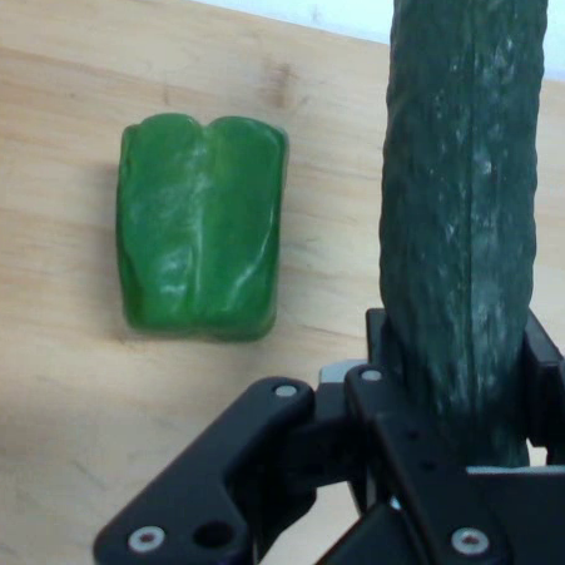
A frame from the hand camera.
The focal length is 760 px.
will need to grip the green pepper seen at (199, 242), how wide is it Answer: 2.2 in
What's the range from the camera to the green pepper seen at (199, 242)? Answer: 10.4 in
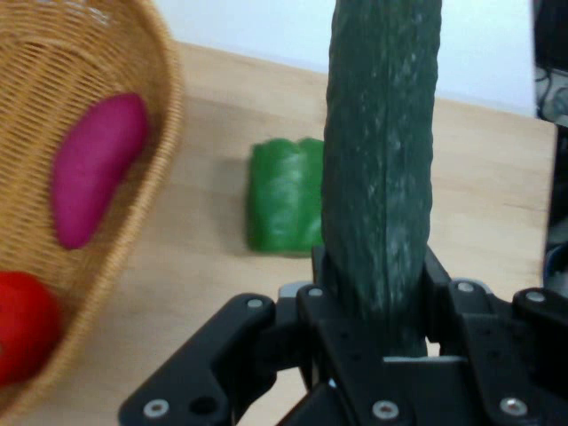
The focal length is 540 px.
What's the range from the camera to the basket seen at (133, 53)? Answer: 16.2 in
